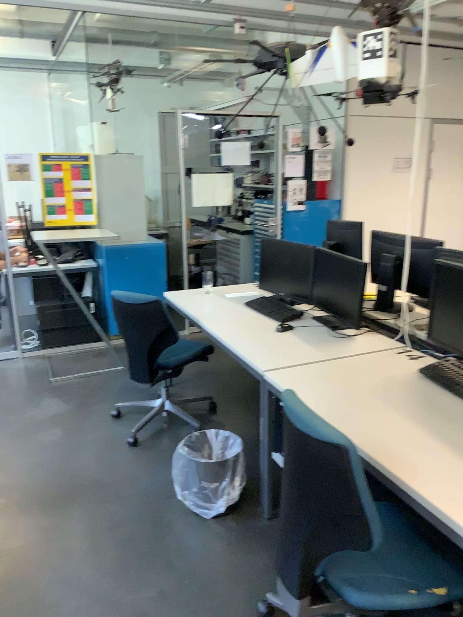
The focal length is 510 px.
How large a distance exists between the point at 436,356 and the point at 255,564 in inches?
46.5

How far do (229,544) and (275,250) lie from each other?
74.1 inches

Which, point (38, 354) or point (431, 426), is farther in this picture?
point (38, 354)

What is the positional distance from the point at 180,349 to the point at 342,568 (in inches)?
72.9

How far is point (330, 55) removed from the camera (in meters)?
2.44

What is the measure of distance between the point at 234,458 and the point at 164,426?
747 millimetres

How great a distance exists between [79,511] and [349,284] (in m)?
1.78

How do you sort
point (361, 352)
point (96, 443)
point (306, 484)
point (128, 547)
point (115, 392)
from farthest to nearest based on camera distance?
point (115, 392) → point (96, 443) → point (361, 352) → point (128, 547) → point (306, 484)

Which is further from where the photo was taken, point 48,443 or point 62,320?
point 62,320

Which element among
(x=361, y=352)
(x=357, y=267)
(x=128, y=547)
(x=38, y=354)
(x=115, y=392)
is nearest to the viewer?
(x=128, y=547)

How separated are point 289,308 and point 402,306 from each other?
65 cm

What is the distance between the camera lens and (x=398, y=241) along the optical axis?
3.10 meters

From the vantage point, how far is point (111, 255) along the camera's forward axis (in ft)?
15.4

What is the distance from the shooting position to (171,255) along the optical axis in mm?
4867

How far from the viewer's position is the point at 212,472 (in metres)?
2.41

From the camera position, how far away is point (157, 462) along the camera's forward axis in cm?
287

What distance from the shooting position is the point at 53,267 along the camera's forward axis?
450 cm

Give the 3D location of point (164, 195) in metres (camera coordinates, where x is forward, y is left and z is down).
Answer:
(4.88, 0.63, -1.01)

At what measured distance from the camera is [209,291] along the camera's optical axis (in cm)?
376

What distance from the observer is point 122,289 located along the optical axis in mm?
4770

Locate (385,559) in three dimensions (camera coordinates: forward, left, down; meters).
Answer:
(1.56, -0.47, 0.78)

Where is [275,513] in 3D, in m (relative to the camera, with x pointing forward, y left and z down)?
(2.40, -0.21, 0.99)
